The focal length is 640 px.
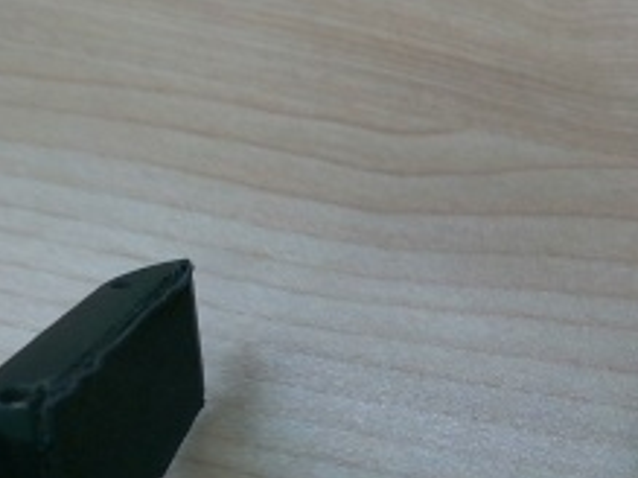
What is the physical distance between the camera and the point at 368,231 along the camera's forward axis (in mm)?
120

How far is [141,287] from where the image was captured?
3.22 inches

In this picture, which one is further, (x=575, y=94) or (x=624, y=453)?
(x=575, y=94)

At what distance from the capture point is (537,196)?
0.120 metres

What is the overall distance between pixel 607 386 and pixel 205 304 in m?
0.072

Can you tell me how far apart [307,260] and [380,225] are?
15mm

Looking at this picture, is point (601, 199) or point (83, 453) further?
point (601, 199)

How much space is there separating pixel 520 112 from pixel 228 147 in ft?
0.201

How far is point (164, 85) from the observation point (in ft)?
0.473

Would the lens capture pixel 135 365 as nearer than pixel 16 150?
Yes

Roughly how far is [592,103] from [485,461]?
0.079 m

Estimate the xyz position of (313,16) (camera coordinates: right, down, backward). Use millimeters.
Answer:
(-1, -52, -150)

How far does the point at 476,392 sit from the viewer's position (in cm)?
10.3

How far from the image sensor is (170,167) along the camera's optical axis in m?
0.133

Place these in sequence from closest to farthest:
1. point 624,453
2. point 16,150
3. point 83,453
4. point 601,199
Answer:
point 83,453 < point 624,453 < point 601,199 < point 16,150

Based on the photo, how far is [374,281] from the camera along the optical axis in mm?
115

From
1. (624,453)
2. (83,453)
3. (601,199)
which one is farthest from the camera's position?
(601,199)

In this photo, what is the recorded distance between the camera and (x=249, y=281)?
119 mm

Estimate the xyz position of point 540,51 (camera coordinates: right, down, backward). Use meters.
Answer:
(0.050, -0.043, -0.138)

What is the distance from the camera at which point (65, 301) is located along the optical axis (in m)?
0.122

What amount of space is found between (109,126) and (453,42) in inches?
3.01

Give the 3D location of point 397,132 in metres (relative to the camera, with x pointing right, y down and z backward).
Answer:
(0.017, -0.022, -0.131)
